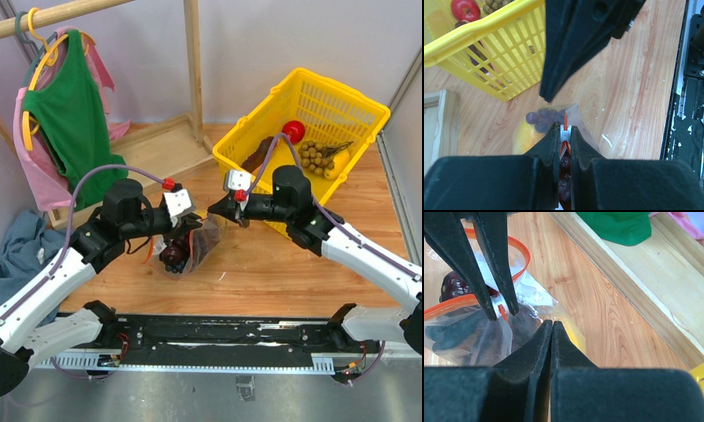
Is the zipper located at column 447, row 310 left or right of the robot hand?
left

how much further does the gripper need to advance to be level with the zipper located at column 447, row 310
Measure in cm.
about 2.9 cm

